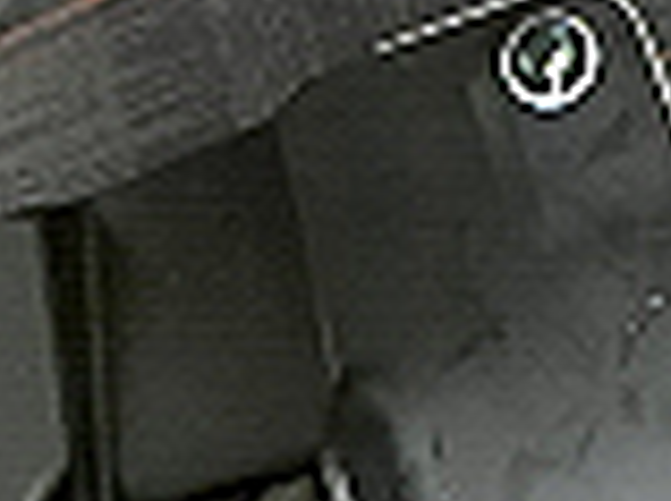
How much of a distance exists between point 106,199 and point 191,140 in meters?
0.250

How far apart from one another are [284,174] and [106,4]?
477 mm

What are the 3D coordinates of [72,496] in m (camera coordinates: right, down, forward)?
(-0.164, 0.157, 0.492)

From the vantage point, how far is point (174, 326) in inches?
20.54

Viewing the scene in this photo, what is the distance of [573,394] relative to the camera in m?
0.369

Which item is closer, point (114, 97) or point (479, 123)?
point (479, 123)

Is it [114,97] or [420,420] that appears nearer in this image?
[420,420]

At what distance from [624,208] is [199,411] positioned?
293 mm

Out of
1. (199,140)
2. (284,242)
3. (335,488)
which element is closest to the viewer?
(335,488)

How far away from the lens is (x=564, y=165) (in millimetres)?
398

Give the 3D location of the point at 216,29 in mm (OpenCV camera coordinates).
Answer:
(-119, -230, 831)

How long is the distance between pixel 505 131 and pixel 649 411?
17.5 centimetres

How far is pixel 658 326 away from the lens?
0.358 metres

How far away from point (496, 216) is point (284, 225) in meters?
0.157

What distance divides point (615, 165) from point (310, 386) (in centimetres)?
22.3

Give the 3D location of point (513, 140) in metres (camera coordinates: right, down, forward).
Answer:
(0.101, -0.063, 0.414)

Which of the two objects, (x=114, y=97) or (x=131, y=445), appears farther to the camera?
(x=114, y=97)

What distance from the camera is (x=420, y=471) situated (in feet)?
1.286

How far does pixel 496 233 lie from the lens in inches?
16.01

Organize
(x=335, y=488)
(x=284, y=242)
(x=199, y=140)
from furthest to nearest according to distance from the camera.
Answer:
1. (x=199, y=140)
2. (x=284, y=242)
3. (x=335, y=488)

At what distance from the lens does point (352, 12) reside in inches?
30.43

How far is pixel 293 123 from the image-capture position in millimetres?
483

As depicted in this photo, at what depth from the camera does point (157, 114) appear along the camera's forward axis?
84.5cm
